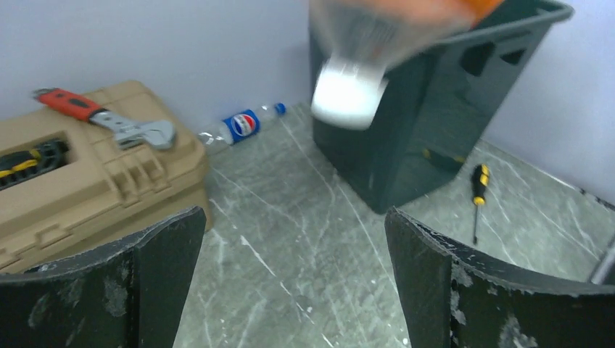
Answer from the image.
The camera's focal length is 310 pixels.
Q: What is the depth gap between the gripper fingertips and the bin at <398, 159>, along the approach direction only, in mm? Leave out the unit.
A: 238
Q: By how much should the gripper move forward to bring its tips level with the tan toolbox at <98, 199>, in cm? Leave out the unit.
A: 12.5
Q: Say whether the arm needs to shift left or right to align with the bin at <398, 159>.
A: right
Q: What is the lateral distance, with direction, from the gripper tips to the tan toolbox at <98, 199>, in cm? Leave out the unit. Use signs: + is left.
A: +23.8
